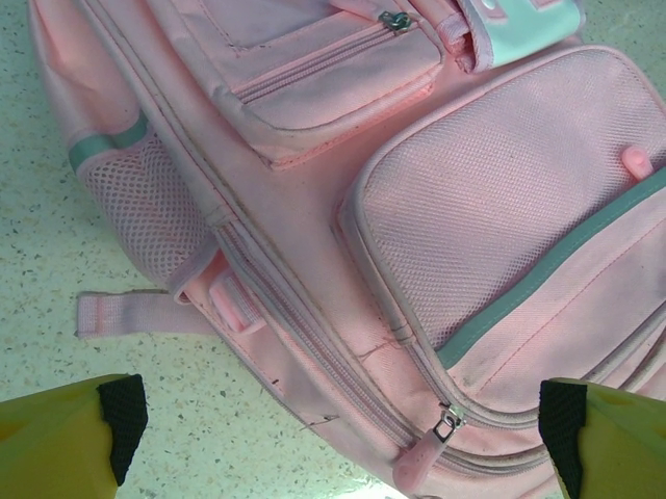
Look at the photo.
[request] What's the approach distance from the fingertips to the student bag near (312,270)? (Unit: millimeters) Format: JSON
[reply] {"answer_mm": 76}
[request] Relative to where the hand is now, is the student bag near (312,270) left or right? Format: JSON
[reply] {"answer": "left"}
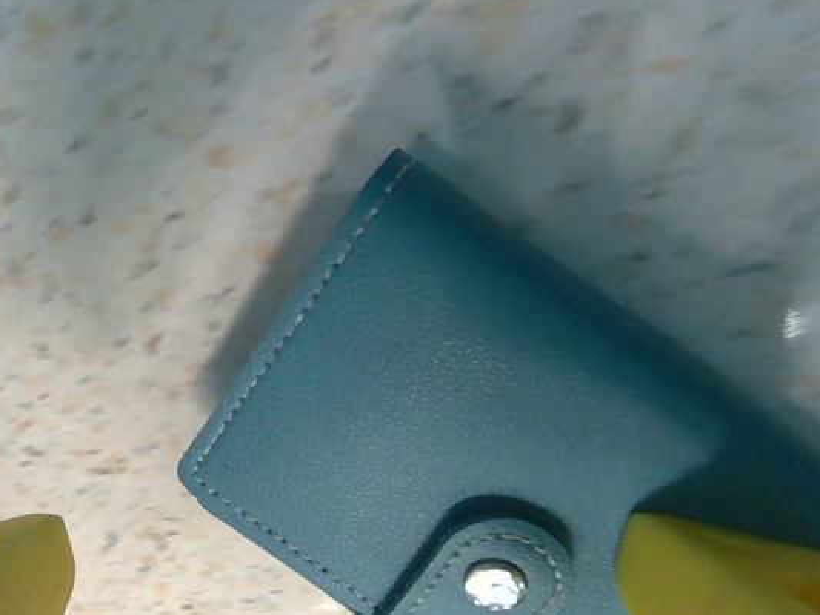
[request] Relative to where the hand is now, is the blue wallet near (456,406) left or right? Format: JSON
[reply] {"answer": "right"}
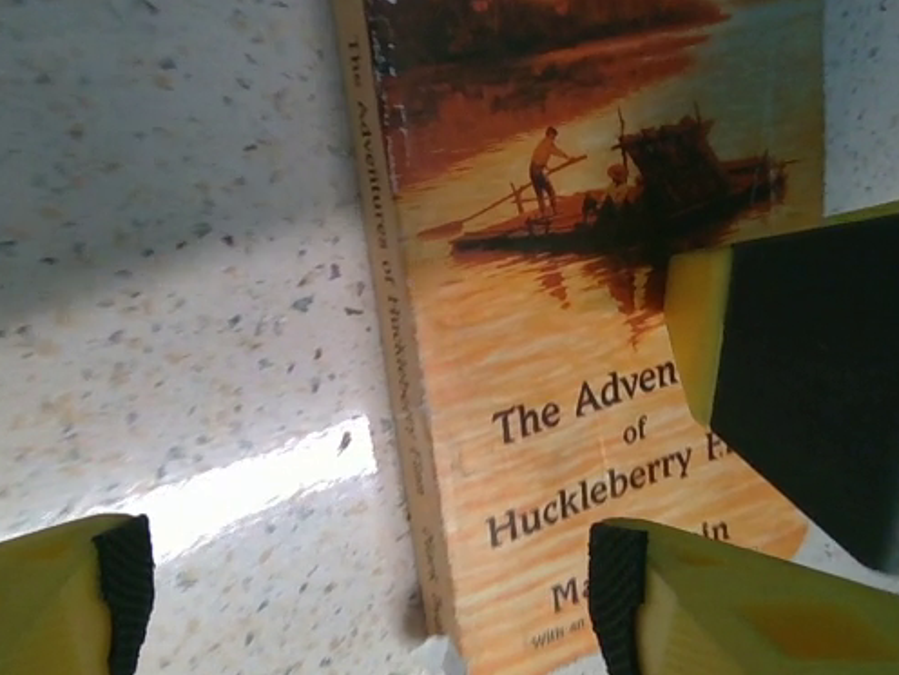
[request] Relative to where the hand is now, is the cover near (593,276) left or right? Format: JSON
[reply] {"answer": "right"}
